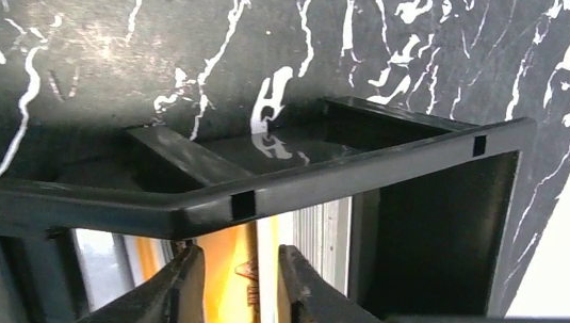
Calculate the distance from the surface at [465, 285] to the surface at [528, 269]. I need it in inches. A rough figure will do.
9
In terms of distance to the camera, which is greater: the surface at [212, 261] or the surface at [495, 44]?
surface at [495, 44]
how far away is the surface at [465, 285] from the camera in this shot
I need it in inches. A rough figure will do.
8
